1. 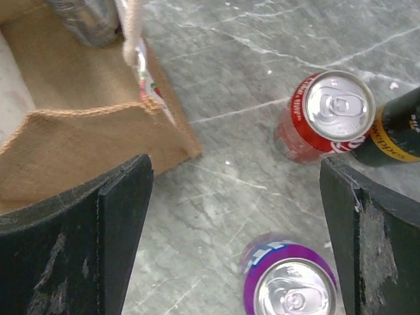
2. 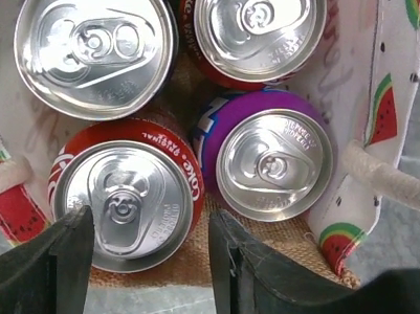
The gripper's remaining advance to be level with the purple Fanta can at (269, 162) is 0.04 m.
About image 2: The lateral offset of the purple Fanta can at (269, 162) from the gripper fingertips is 0.05 m to the right.
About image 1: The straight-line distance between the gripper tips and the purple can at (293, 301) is 0.12 m.
